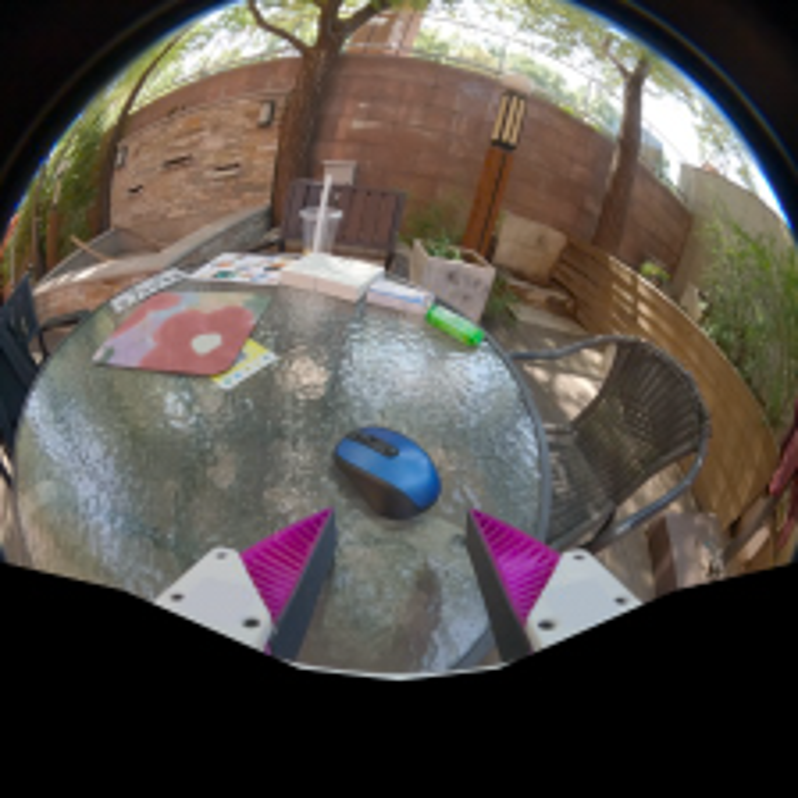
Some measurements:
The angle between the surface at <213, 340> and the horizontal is 0 degrees.
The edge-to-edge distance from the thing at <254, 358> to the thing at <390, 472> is 14.2 centimeters.
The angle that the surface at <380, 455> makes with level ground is 15 degrees.
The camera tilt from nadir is 49 degrees.
